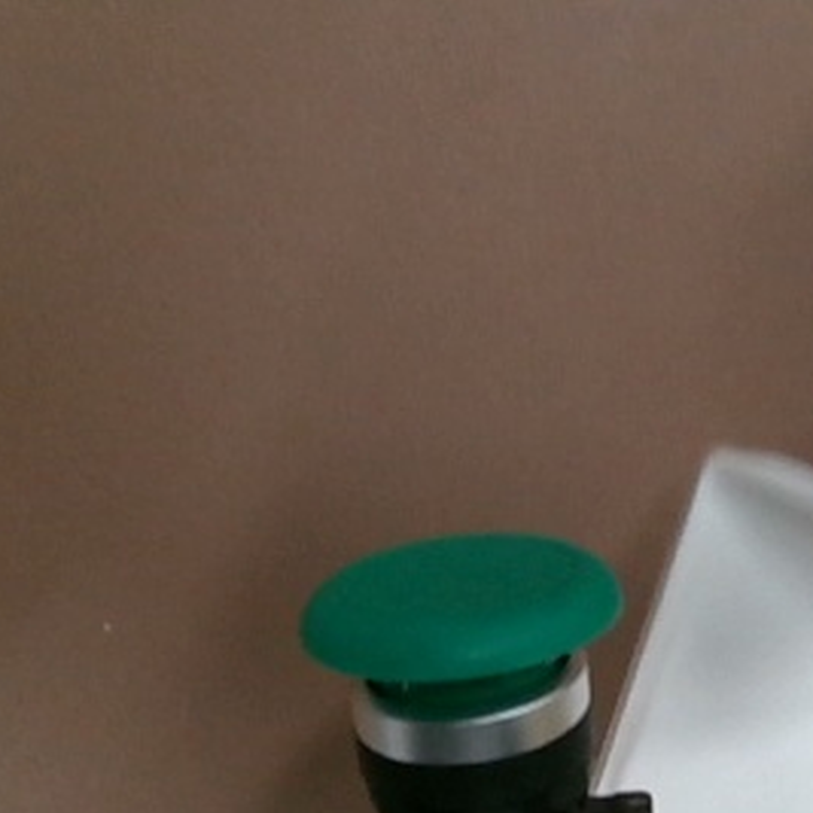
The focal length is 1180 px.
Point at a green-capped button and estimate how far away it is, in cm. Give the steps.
Location: (467, 613)
Endpoints: (302, 618), (613, 618)
Size in the image = 613 - 302 = 311 px
Actual size ≈ 3.7 cm
Depth = focal length × actual size / size in the image = 1180 × 3.7 / 311 = 14.0 cm
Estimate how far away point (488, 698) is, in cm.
13.6
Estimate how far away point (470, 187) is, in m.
0.286
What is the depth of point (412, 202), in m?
0.287
